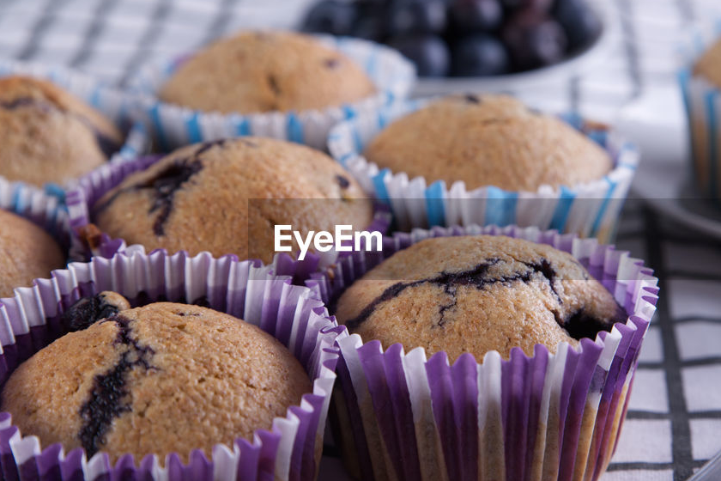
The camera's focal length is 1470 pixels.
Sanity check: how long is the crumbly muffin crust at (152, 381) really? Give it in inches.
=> 2.3 inches
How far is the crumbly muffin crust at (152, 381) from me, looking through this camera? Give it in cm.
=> 27.5 centimeters
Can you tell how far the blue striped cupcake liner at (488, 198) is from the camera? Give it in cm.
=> 33.9 centimeters
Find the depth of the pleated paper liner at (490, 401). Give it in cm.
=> 28.2 centimeters
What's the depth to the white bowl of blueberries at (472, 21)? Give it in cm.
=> 47.6 centimeters
